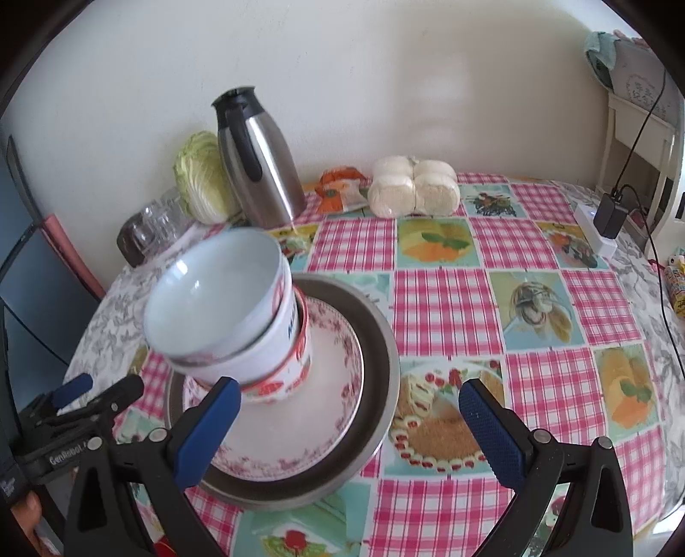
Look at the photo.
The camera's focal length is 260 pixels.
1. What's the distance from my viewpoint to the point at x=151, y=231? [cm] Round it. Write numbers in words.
Fifty-five centimetres
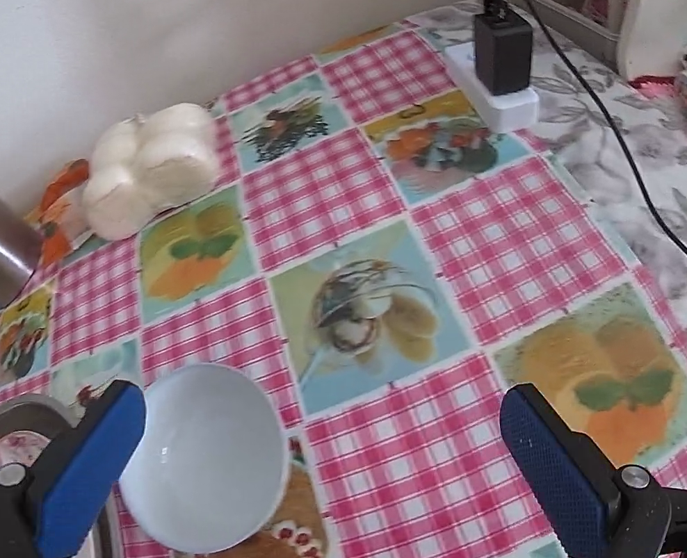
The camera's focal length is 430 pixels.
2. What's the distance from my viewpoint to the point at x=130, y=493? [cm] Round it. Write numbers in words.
Twenty-one centimetres
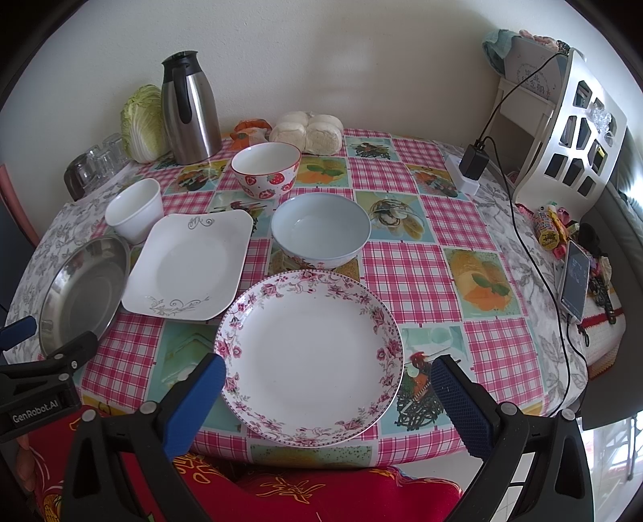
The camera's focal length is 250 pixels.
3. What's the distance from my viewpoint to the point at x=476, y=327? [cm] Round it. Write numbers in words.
Twenty-seven centimetres
